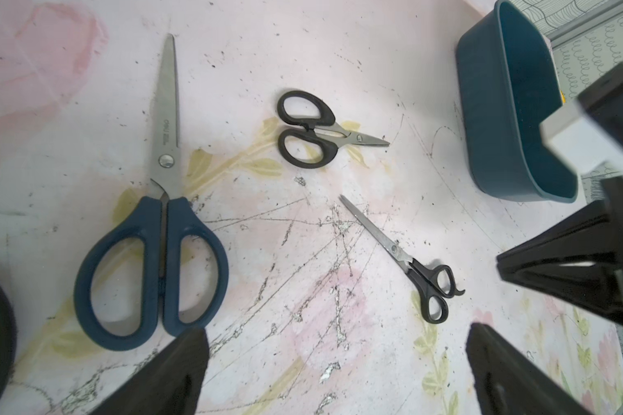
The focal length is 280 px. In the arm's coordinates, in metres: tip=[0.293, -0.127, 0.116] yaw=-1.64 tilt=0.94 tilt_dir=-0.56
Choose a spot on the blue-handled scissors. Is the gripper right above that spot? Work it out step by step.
Blue-handled scissors: at (163, 202)
Spot straight below the gripper: (252, 315)
Error right in the image ≈ -0.058 m
Error up in the image ≈ 0.059 m
Image right, in the arm's axes = (cos(yaw), sin(yaw)) = (cos(-1.64), sin(-1.64)) = (-0.069, -0.998)
Image up, in the arm's axes = (-sin(yaw), cos(yaw)) = (0.998, -0.069)
Move = error right × image right + error up × image up = -0.058 × (-0.069, -0.998) + 0.059 × (0.998, -0.069) = (0.063, 0.054) m
Target = tip + move = (0.293, -0.127) + (0.063, 0.054) = (0.356, -0.073) m
Distance to move = √(0.063² + 0.054²) = 0.083 m
Lined up (within 0.02 m)? 0.083 ≥ 0.02, so no
